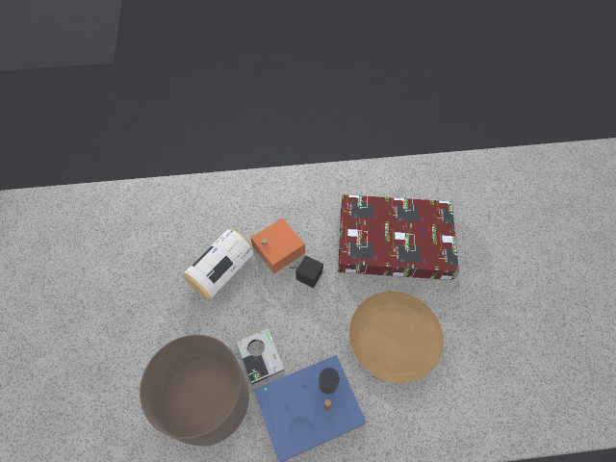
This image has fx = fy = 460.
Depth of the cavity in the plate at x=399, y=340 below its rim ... 1 cm
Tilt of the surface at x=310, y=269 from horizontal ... 0°
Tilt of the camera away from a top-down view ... 30°
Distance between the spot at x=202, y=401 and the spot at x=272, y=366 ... 13 cm
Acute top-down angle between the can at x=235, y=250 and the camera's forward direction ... 38°
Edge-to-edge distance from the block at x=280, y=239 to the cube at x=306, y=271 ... 2 cm
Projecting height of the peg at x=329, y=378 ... 4 cm
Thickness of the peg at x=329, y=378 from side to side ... 3 cm
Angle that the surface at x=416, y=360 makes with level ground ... 0°
